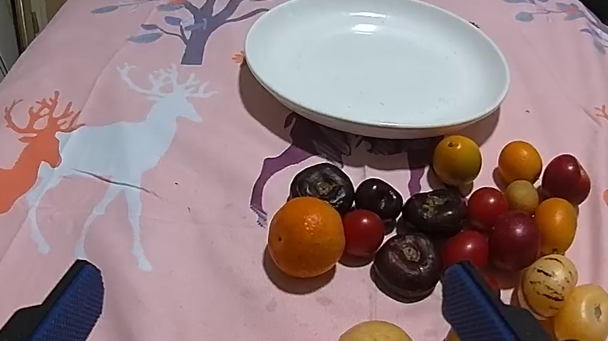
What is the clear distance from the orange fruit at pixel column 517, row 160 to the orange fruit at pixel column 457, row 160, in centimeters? 2.2
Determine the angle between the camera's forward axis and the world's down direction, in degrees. 44
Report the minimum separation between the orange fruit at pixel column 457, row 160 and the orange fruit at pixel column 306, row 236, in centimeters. 10.0
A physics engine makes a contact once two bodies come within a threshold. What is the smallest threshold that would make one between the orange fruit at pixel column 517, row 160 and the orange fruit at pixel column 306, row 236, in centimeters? 14.7
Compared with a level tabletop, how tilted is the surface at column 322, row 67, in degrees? 1
